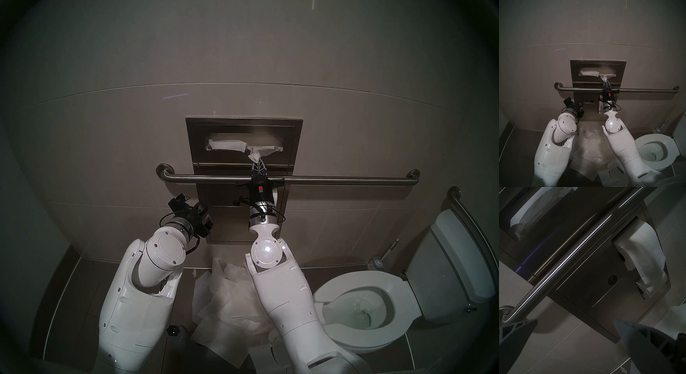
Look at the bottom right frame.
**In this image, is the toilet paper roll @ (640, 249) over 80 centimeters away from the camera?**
No

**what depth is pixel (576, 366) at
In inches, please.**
21.2 inches

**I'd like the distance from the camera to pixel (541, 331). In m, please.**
0.368 meters

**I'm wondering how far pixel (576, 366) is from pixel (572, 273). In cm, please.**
52.0 centimeters

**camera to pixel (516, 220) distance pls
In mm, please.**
212 millimeters

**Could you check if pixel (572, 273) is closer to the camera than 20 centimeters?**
No

